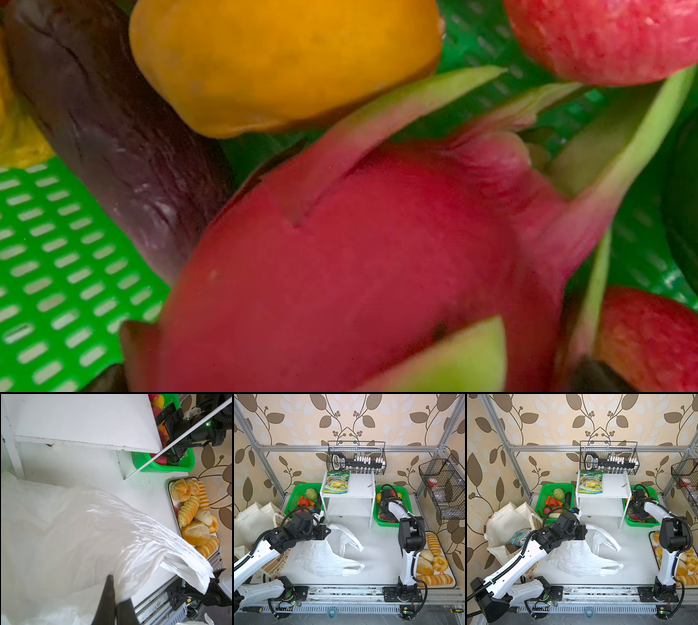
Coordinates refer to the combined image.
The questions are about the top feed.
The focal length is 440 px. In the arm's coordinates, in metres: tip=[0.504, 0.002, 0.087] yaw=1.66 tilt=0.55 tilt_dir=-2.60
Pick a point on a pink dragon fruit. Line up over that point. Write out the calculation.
Pink dragon fruit: at (325, 299)
Spot straight below the gripper: (352, 387)
Offset right in the picture ≈ 0.000 m
Offset up in the picture ≈ 0.023 m
Picture right, in the arm's axes = (cos(yaw), sin(yaw)) = (cos(1.66), sin(1.66)) = (-0.089, 0.996)
Picture up, in the arm's axes = (-sin(yaw), cos(yaw)) = (-0.996, -0.089)
Move = offset right * picture right + offset up * picture up = 0.000 * (-0.089, 0.996) + 0.023 * (-0.996, -0.089) = (-0.023, -0.002) m
Goal = tip + move = (0.504, 0.002) + (-0.023, -0.002) = (0.481, 0.000) m
Distance to move = sqrt((-0.023)^2 + (-0.002)^2) = 0.023 m
Lined up before the move (within 0.02 m)? 0.023 >= 0.02, so no
